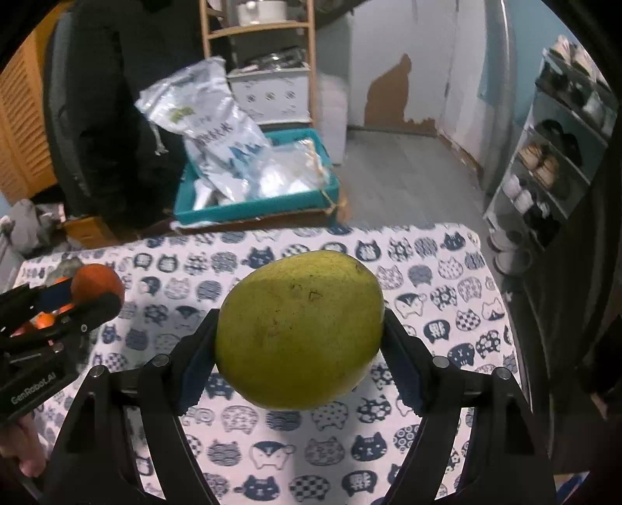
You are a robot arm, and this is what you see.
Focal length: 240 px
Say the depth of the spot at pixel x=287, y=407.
8.4 cm

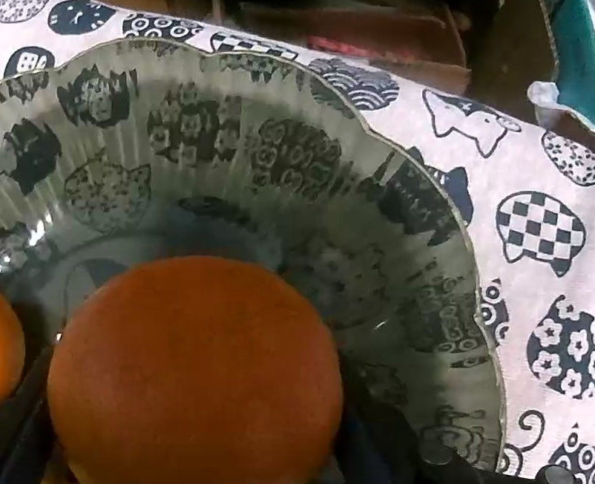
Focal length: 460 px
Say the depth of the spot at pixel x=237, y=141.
18.6 cm

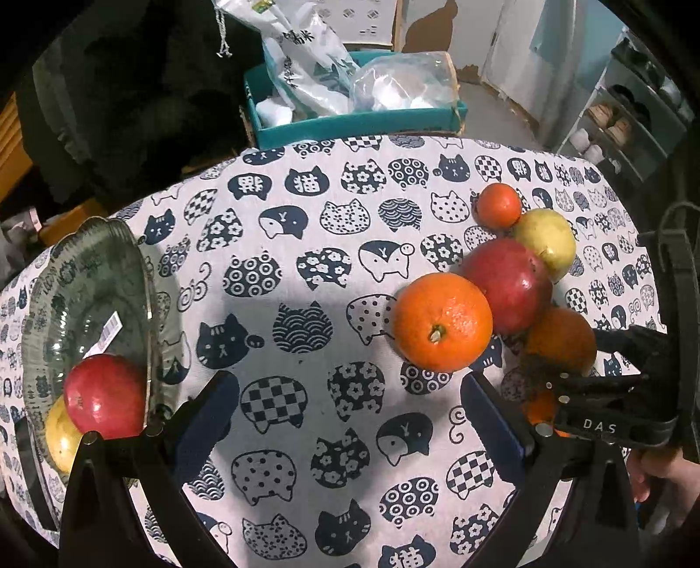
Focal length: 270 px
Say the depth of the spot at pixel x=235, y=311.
16.6 cm

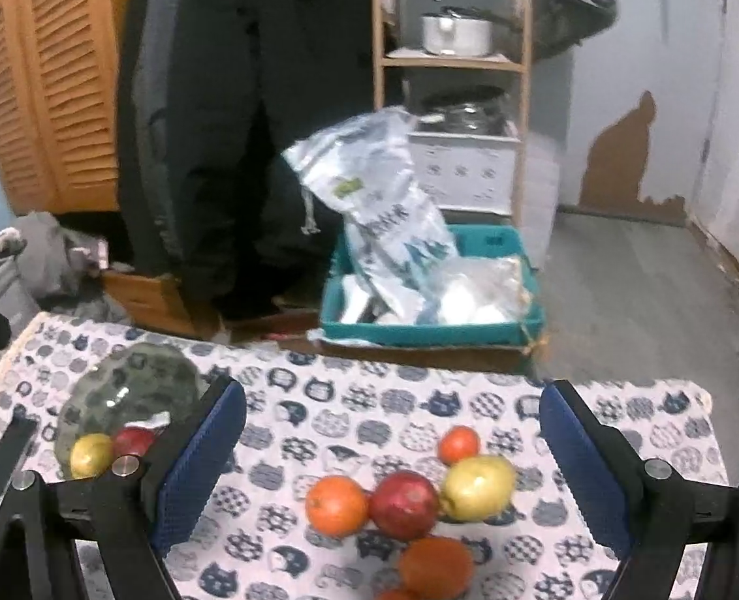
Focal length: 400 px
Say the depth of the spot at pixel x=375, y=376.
49.5 cm

